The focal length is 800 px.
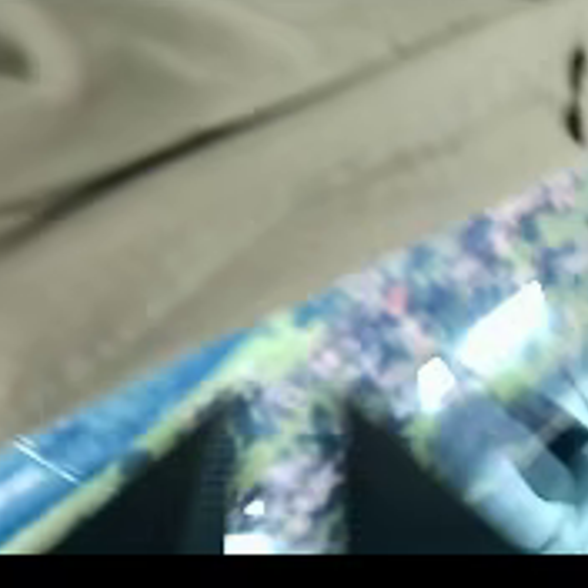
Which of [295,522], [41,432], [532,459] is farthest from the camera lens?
[532,459]

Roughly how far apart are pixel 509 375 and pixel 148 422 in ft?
0.979

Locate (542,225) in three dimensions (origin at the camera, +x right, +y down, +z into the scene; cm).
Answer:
(17.2, -4.7, 55.7)

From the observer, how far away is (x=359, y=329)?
0.442 meters

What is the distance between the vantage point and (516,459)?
588 mm

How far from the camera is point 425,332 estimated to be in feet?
1.590

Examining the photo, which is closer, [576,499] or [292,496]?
[292,496]

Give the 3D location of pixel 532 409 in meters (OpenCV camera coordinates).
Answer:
(0.176, 0.085, 0.594)

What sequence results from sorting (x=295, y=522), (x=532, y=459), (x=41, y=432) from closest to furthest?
(x=41, y=432)
(x=295, y=522)
(x=532, y=459)

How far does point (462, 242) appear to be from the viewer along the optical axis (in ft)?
1.621

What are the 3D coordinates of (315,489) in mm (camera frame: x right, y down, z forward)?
(12, 107, 439)

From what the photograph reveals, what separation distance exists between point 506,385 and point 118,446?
1.016 ft

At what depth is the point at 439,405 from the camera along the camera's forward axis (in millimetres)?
508

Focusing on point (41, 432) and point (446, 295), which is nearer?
point (41, 432)

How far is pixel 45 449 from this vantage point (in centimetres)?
32.0

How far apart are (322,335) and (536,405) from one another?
0.814ft

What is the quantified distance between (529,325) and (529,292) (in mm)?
25

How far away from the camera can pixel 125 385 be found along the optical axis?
339 mm

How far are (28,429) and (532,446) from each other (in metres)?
0.411

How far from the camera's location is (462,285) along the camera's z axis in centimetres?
50.3

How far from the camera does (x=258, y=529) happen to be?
0.415 m

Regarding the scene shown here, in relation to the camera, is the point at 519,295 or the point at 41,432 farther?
the point at 519,295
